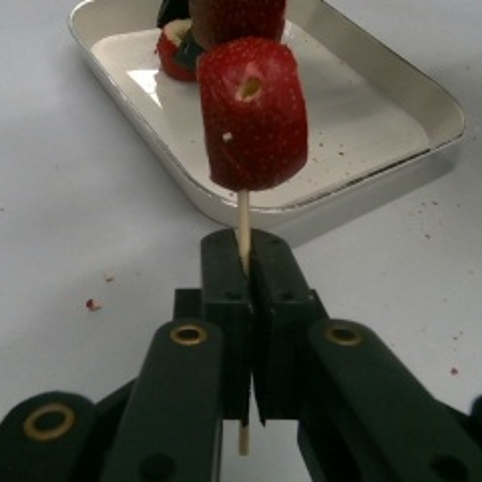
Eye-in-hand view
Is the width of the red cored fruit slice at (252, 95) too great for fingers that open to 4.1 cm? Return a boolean.
False
Getting the shallow square foil tray at (384, 115) to the red cored fruit slice means moving it which way on screen, right or left?
left
The shallow square foil tray at (384, 115) is fixed. To meet it, should the red cored fruit slice go farther from the camera or closer to the camera? Reply with one of those two words.
farther
